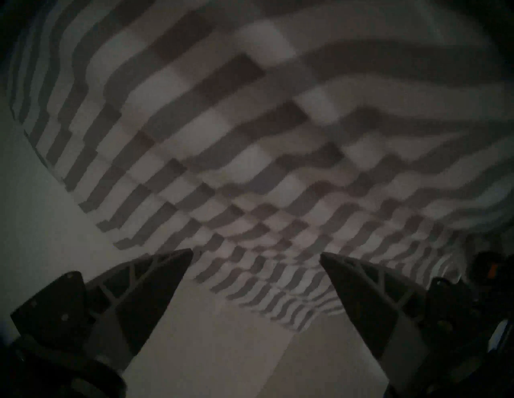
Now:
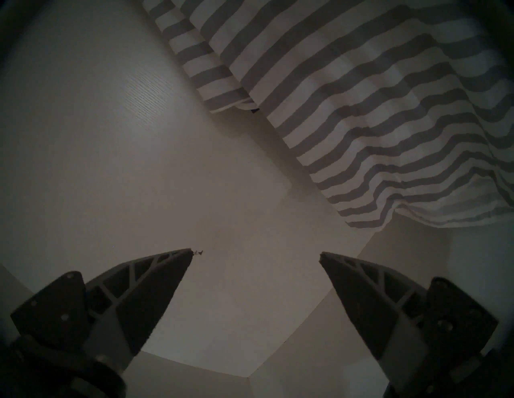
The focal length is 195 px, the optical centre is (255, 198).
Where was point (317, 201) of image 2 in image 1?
[247, 313]
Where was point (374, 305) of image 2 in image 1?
on the gripper
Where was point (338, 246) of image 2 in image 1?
[272, 340]
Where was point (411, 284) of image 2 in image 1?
on the gripper
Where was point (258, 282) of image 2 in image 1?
[205, 388]
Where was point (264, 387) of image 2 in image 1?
out of view
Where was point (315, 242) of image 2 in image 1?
[250, 344]
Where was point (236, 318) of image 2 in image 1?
out of view
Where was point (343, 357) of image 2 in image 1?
out of view
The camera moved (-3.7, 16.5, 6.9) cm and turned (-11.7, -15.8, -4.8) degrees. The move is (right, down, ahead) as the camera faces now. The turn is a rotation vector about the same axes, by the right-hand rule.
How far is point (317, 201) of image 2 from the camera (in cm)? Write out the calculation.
In image 1: (247, 313)
Lens distortion: too large to triangulate
Estimated depth ≈ 38.5 cm
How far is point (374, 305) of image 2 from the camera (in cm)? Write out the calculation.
In image 1: it moves with the camera, so can't triangulate
Estimated depth ≈ 6.6 cm
